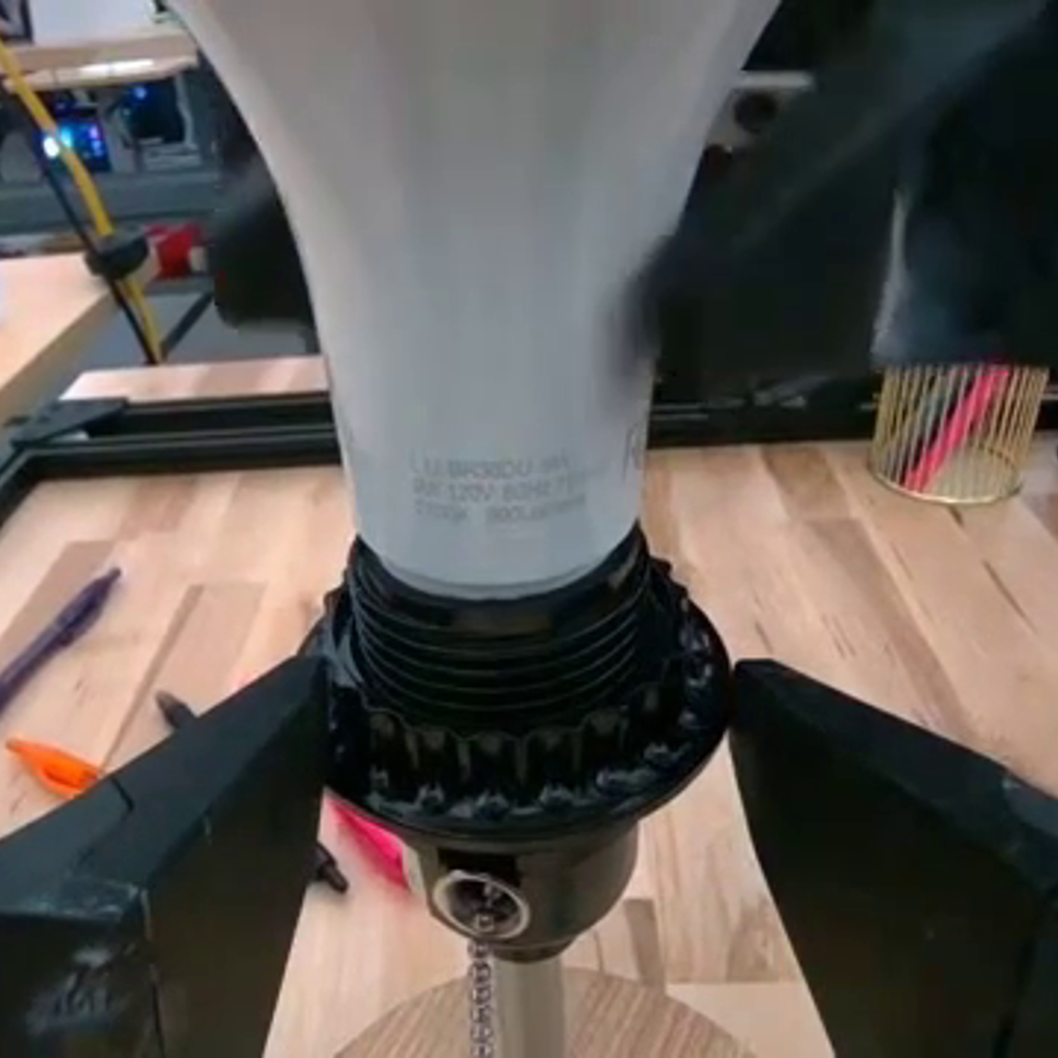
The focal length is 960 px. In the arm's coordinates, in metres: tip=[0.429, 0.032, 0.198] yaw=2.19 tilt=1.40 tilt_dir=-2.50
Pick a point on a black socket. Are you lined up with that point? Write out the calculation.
Black socket: at (521, 692)
Going straight down, the gripper lands: below the image
Gap right in the image ≈ -0.002 m
Gap up in the image ≈ -0.012 m (measured parallel to the ground, though from here the point appears above the landing spot)
Image right, in the arm's axes = (cos(yaw), sin(yaw)) = (cos(2.19), sin(2.19)) = (-0.580, 0.814)
Image up, in the arm's axes = (-sin(yaw), cos(yaw)) = (-0.814, -0.580)
Move = gap right × image right + gap up × image up = -0.002 × (-0.580, 0.814) + (-0.012) × (-0.814, -0.580) = (0.011, 0.005) m
Goal = tip + move = (0.429, 0.032) + (0.011, 0.005) = (0.440, 0.037) m
Length of the move = √(0.011² + 0.005²) = 0.012 m
Lined up (within 0.02 m)? 0.012 < 0.02, so yes
